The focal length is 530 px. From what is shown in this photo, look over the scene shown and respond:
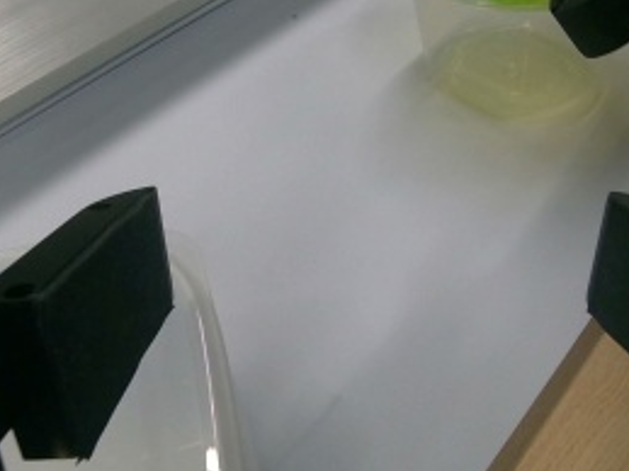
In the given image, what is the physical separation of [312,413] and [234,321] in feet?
0.134

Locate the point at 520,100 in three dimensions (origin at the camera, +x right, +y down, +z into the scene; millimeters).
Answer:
(93, -61, 231)

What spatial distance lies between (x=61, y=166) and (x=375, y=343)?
0.154 meters

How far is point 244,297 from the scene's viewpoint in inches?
7.20

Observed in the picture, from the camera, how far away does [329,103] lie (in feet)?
0.786

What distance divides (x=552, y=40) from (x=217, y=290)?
0.204 meters

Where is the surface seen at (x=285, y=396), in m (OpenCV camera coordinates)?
(-0.009, 0.049, 0.161)

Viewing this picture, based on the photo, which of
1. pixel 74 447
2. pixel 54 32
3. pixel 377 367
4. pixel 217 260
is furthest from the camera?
pixel 54 32

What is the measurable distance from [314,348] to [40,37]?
209 mm

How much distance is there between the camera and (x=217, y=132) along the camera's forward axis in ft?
0.766

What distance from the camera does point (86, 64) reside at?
9.91 inches

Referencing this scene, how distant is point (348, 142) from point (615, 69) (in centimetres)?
13.5

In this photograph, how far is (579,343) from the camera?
0.166m

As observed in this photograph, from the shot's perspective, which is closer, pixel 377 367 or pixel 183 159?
pixel 377 367

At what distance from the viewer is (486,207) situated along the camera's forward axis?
7.76 inches

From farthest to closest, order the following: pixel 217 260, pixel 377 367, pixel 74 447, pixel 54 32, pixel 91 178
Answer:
pixel 54 32
pixel 91 178
pixel 217 260
pixel 377 367
pixel 74 447

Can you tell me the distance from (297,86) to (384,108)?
0.044 metres

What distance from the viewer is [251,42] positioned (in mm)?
271

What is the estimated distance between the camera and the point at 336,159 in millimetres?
218

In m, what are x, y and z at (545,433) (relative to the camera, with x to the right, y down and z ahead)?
(0.074, 0.063, 0.164)

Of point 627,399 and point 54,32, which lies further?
point 54,32

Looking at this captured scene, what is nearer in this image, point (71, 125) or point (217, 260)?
point (217, 260)

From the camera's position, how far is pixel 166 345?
174mm
